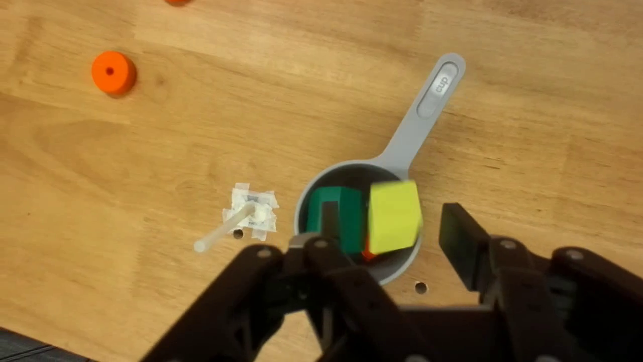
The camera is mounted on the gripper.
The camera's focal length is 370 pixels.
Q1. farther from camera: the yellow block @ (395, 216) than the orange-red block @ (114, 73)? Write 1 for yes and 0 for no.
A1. 0

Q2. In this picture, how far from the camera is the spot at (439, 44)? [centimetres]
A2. 29.2 cm

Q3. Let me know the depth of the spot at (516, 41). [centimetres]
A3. 28.4 cm

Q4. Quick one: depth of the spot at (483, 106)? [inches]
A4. 11.4 in

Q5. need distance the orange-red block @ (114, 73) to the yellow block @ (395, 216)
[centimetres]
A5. 27.6 cm

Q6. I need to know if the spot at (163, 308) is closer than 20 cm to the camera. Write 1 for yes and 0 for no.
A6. 0

